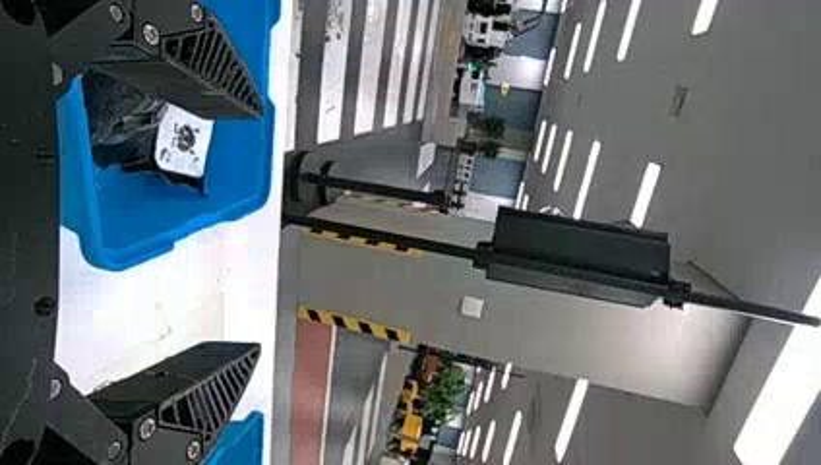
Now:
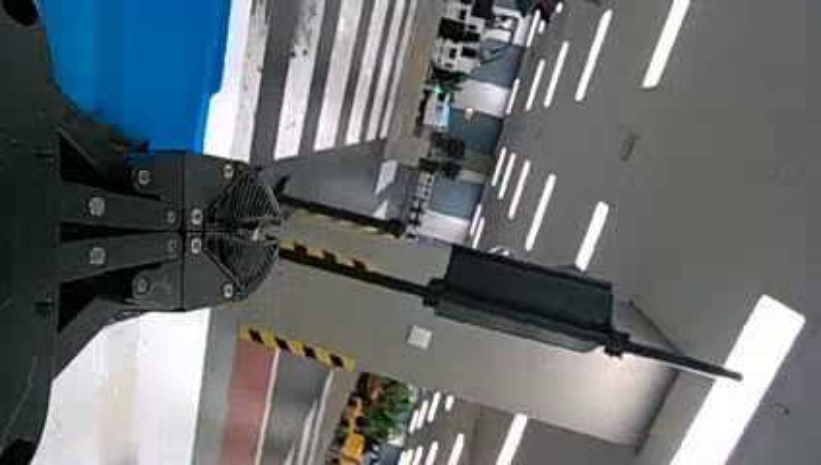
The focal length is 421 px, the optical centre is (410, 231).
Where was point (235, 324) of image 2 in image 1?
[294, 305]
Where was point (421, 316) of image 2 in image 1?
[472, 282]
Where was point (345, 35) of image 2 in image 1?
[375, 16]
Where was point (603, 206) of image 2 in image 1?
[653, 167]
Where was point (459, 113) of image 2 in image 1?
[495, 89]
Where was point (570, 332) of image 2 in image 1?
[627, 285]
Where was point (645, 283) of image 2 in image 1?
[706, 241]
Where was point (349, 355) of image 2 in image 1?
[403, 328]
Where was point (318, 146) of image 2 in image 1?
[358, 130]
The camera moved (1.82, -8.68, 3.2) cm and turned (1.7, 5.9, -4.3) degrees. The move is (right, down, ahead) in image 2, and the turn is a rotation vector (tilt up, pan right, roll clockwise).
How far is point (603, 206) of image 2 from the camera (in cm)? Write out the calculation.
Same point in image 1: (653, 167)
Lens distortion: small
Corrected for the turn = (653, 167) rotated by (-1.7, -5.9, 4.3) degrees = (601, 198)
Disparity in y = 198 - 206 = -8 px, too small to triangulate
Depth ~ 426.0 cm
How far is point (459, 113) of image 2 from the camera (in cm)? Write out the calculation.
Same point in image 1: (495, 89)
Lens distortion: small
Corrected for the turn = (495, 89) rotated by (-1.7, -5.9, 4.3) degrees = (460, 110)
Disparity in y = 110 - 113 = -3 px, too small to triangulate
Depth ~ 1335.1 cm
